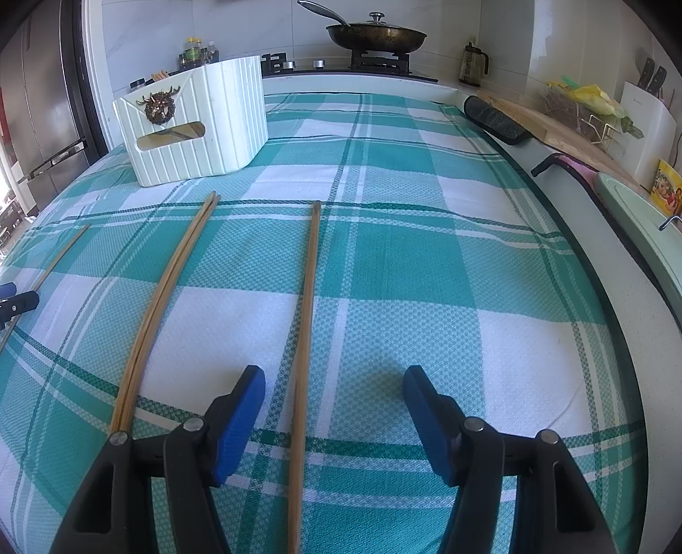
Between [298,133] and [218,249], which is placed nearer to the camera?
[218,249]

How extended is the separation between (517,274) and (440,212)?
7.9 centimetres

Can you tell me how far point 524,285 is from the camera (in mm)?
155

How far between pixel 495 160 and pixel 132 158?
0.447 m

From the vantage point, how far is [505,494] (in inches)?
2.92

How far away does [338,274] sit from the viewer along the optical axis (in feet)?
0.530

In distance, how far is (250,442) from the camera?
96mm

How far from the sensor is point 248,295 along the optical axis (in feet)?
0.492

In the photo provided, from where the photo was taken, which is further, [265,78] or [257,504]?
[265,78]

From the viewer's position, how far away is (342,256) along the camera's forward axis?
0.563 feet

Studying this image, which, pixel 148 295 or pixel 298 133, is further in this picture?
pixel 298 133

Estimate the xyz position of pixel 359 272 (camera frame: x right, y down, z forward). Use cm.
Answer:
(1.1, -0.3, 16.3)

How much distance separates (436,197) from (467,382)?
165 mm

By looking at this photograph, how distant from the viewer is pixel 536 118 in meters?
0.273

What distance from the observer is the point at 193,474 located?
4.7 centimetres

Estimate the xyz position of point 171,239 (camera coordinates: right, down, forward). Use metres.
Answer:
(-0.133, -0.032, 0.186)

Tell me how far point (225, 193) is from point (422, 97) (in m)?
0.559

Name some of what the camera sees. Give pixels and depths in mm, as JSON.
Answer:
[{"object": "single chopstick", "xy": [306, 323], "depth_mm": 137}, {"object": "cream ribbed plastic caddy", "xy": [203, 122], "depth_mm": 213}]
